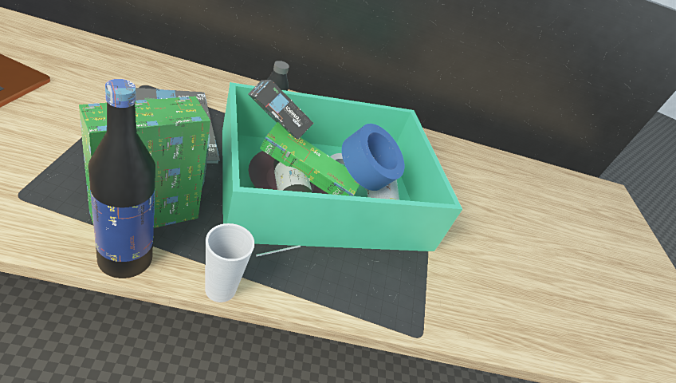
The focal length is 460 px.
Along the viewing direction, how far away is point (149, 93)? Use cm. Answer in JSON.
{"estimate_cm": 97.7}
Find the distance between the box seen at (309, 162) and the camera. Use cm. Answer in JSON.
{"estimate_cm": 81.9}
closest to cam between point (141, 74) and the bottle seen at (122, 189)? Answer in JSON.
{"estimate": "bottle seen at (122, 189)"}
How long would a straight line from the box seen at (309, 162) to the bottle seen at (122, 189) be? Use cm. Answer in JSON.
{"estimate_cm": 34.1}
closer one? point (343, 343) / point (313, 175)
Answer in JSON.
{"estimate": "point (313, 175)"}
